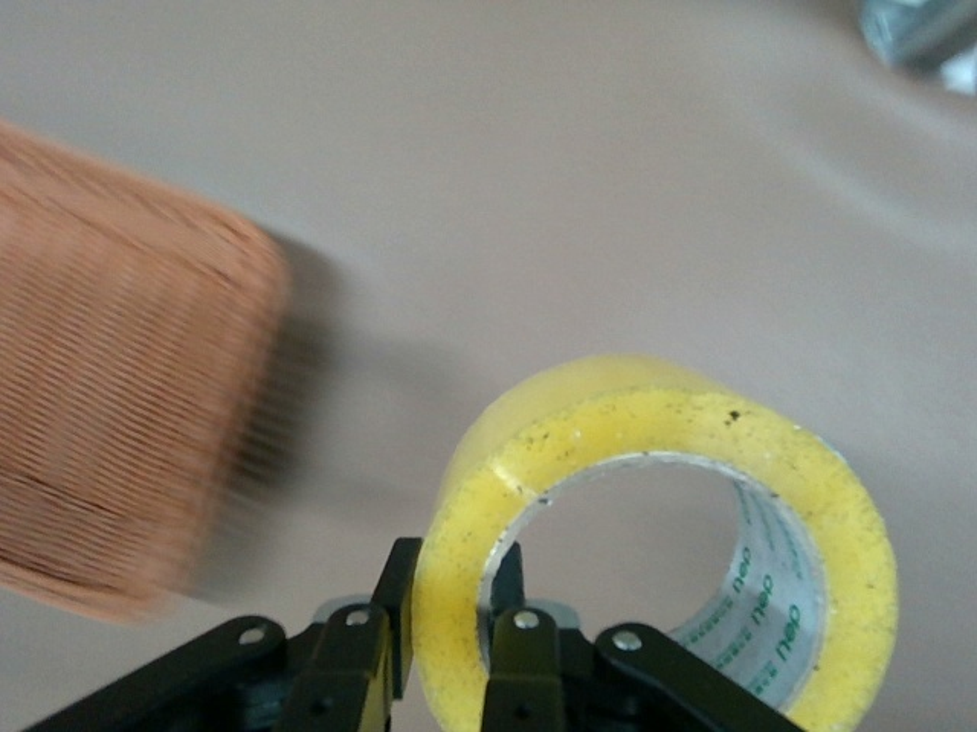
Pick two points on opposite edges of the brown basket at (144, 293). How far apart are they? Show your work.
Real span ≈ 24.2 cm
Edges: (143, 180), (143, 613)
Apparent span = 613 - 180 = 433 px
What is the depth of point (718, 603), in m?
0.173
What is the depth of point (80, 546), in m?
0.359
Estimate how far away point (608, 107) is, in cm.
38.2
